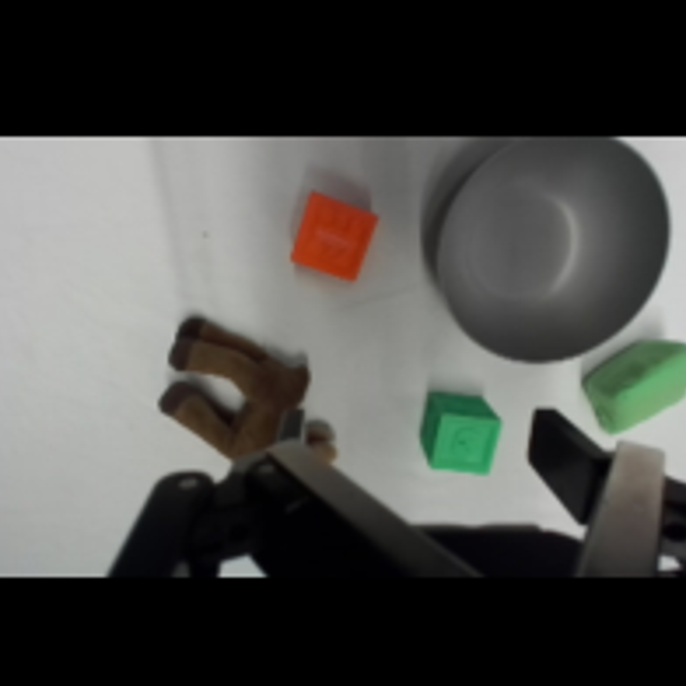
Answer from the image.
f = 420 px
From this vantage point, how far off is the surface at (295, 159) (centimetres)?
36.7 cm.
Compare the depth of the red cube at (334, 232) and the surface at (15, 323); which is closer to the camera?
The red cube at (334, 232).
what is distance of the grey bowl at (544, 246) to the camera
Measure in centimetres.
38.6 cm.
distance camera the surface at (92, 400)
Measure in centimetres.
42.0 cm.
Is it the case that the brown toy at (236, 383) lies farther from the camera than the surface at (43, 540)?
No.
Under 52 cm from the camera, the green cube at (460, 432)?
Yes.
